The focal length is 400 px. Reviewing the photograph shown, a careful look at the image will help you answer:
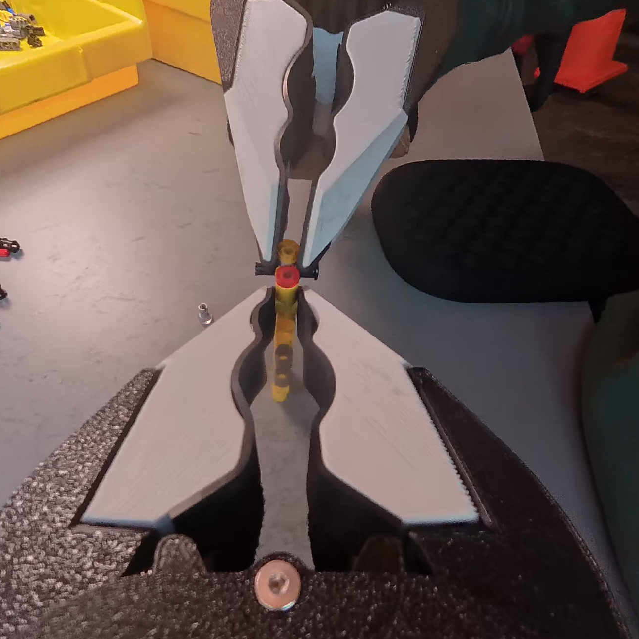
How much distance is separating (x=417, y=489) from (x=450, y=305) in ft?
0.648

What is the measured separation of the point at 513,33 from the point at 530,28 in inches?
0.67

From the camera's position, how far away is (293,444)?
188 millimetres

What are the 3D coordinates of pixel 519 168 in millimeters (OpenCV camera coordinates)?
(146, -112, 314)

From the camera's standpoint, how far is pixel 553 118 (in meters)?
1.944

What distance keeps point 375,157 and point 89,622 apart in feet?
0.451

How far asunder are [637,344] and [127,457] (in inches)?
9.44

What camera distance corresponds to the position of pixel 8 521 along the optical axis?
0.192ft

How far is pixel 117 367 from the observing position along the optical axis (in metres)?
0.198

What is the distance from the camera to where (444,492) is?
69 mm

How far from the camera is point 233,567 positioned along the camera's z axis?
0.154 m

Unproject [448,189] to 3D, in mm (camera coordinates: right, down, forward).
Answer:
(87, -90, 289)

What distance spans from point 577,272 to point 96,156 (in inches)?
13.50

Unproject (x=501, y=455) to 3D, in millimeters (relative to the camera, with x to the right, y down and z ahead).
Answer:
(34, 26, 77)

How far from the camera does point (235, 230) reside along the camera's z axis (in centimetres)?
26.7

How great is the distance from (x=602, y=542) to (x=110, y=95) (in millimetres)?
460

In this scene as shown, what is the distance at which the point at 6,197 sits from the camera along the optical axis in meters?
0.257

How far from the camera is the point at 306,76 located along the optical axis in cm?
15.6
